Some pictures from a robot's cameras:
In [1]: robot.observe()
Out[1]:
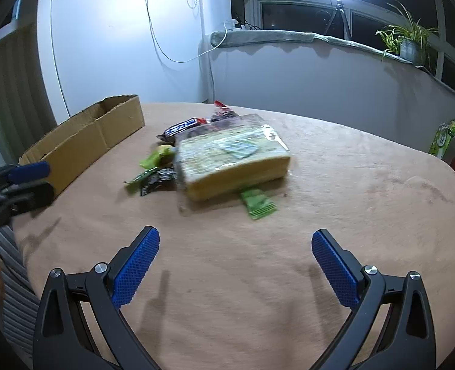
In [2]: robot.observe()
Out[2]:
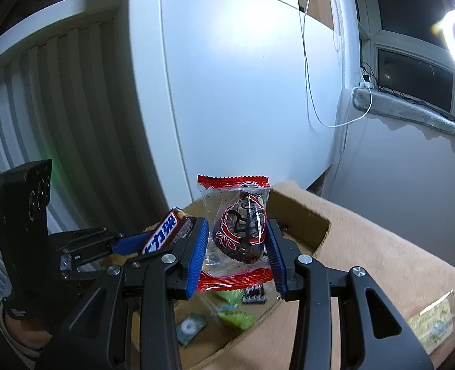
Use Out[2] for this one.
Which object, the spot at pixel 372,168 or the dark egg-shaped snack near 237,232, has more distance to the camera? It would be the spot at pixel 372,168.
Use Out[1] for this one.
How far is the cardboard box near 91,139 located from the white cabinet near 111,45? 12.3 in
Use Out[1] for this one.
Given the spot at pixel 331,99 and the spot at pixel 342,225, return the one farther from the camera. The spot at pixel 331,99 is further.
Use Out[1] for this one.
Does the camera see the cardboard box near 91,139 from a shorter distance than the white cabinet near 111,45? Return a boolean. true
